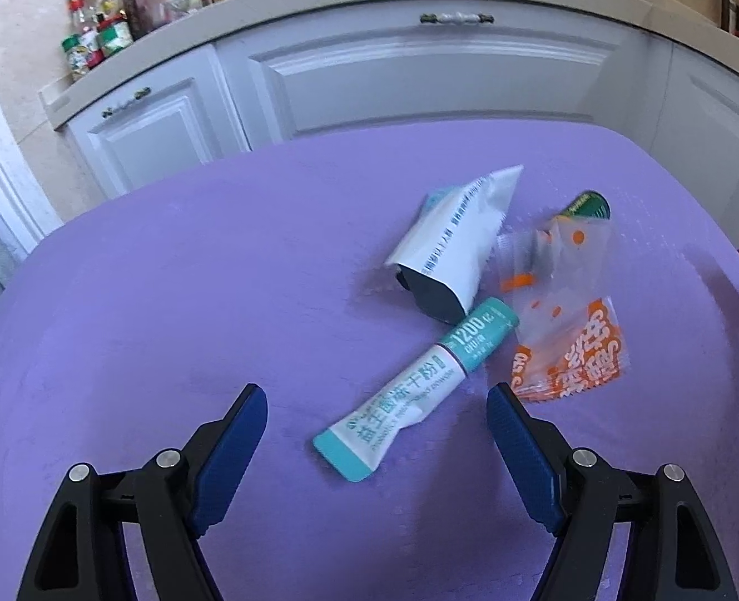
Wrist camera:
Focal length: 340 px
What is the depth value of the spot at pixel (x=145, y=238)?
23 cm
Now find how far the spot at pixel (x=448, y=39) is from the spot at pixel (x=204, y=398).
58 cm
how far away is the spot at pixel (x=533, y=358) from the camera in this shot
11 cm
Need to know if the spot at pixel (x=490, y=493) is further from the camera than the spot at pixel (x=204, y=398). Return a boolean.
false
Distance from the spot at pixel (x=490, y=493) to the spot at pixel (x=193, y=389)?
13 cm
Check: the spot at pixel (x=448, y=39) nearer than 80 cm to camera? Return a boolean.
true
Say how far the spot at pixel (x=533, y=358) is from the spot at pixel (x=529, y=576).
8 cm
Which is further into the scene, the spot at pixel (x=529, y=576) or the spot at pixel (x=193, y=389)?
the spot at pixel (x=193, y=389)
